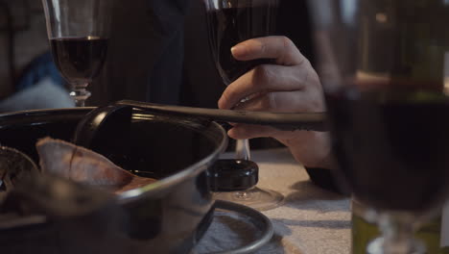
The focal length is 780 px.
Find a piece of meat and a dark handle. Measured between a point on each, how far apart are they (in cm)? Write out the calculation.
Piece of meat: at (85, 166), depth ~ 61.6 cm
Dark handle: at (241, 115), depth ~ 67.8 cm
Offset across the image ~ 13.1 cm
Depth offset = 67.8 - 61.6 = 6.2 cm
Total distance = sqrt(offset across the image**2 + depth offset**2) = sqrt(13.1**2 + 6.2**2) = 14.5 cm
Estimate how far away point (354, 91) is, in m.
0.509
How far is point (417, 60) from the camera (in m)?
0.528
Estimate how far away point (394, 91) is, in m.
0.509
